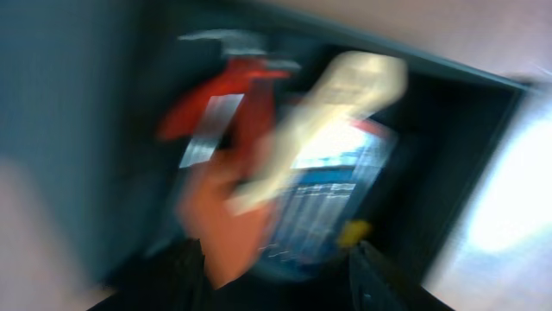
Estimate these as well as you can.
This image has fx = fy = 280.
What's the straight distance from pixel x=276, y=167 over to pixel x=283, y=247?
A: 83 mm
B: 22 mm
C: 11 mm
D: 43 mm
A
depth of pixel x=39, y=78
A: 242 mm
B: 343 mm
A
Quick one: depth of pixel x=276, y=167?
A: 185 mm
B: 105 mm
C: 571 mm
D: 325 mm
A
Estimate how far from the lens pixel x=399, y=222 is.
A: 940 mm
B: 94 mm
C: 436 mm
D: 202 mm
D
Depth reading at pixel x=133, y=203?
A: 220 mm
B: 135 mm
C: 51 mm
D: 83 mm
A
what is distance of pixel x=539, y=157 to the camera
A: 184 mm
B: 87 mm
A
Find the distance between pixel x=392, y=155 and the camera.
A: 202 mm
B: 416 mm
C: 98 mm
A
